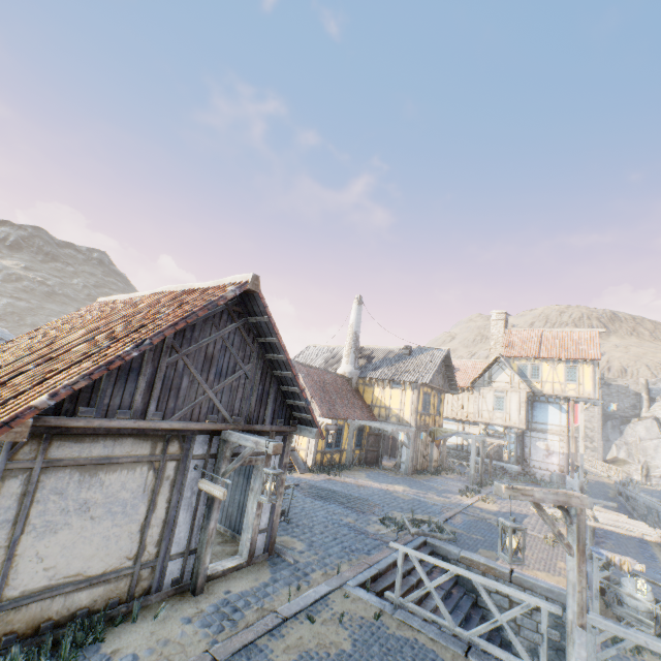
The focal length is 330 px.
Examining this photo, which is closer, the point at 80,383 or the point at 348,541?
the point at 80,383

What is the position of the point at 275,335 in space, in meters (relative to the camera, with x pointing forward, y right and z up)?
(7.00, -1.17, -0.10)

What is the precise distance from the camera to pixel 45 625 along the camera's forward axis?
181 inches

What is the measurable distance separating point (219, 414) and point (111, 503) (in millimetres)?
2143

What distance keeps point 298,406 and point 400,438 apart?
40.6 ft

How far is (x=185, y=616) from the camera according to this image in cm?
559

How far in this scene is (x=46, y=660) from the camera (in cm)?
424

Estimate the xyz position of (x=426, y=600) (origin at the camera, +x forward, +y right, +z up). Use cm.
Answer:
(848, 245, -693)

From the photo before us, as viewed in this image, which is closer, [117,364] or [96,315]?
[117,364]

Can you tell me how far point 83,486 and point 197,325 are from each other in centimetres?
302

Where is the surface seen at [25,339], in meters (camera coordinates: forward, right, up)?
(8.61, -7.95, -0.23)

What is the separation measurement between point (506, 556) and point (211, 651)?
4.59 meters

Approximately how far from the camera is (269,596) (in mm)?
6469

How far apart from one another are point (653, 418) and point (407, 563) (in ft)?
204

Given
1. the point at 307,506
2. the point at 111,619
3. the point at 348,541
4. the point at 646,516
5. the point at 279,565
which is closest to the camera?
the point at 111,619

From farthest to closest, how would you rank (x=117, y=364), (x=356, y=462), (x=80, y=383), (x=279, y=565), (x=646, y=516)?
(x=646, y=516) → (x=356, y=462) → (x=279, y=565) → (x=117, y=364) → (x=80, y=383)

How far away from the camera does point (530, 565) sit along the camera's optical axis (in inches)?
391

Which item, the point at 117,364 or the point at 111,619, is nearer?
the point at 117,364

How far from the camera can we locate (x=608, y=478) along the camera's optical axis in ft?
118

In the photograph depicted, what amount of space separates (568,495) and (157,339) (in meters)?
6.92

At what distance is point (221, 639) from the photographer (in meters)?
5.19

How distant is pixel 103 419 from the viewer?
4.95m

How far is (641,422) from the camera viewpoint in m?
50.7
